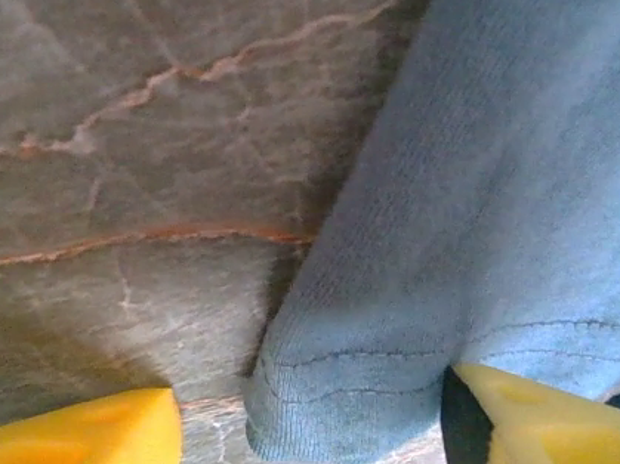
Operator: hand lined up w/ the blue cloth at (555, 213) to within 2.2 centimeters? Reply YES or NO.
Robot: NO
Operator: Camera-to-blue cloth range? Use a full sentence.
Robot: The blue cloth lies at roughly 8.1 centimeters from the camera.
